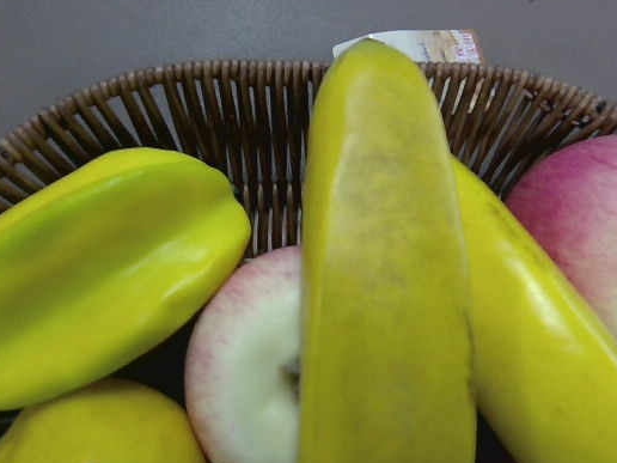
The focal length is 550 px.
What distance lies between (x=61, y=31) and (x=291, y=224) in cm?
13.1

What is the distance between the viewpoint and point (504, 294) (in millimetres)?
140

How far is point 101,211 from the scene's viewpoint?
0.16 m

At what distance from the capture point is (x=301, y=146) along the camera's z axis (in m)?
0.22

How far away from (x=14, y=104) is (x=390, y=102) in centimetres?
17.3

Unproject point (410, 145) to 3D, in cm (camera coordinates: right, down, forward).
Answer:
(2.4, -2.1, 13.2)

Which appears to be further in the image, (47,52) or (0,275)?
(47,52)

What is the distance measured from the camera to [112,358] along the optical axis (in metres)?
0.15

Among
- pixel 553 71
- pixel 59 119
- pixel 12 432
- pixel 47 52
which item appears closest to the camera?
pixel 12 432

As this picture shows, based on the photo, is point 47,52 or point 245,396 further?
point 47,52

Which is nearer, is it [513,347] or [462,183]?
[513,347]

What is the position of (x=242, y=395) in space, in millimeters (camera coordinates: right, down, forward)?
(-17, 43, 143)

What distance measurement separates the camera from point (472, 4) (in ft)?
0.87

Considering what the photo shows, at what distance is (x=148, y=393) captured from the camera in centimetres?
16.1

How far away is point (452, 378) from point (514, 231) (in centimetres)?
5.2

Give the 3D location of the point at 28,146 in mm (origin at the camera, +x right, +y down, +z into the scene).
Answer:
(-94, -29, 187)

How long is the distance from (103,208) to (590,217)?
0.14 meters

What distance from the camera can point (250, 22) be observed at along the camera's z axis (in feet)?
0.82

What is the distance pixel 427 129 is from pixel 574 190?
61 millimetres

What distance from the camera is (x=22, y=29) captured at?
9.44 inches

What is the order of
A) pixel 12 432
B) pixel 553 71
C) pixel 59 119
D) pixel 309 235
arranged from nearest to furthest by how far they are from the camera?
pixel 309 235, pixel 12 432, pixel 59 119, pixel 553 71

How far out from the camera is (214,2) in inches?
9.90

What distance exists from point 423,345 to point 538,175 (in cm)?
9.2
